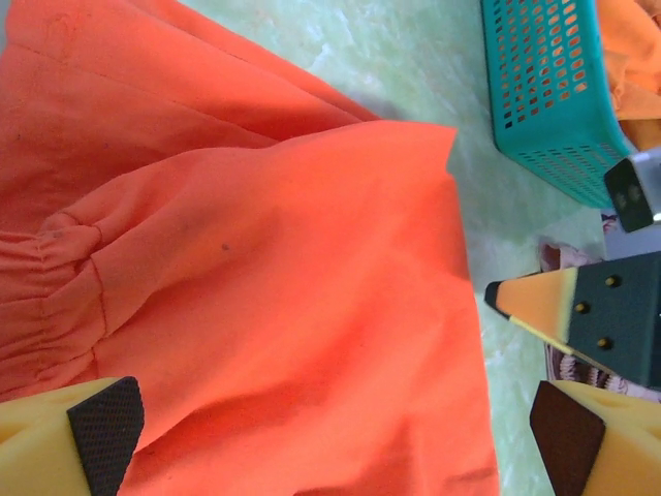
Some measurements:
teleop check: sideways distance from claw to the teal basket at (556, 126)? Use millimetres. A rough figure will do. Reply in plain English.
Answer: 185 millimetres right to line up with the teal basket at (556, 126).
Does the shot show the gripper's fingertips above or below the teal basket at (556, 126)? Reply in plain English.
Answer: The gripper's fingertips appear below the teal basket at (556, 126) in the shot.
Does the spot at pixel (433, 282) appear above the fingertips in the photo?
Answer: Yes.
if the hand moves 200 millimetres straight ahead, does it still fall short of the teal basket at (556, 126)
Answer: yes
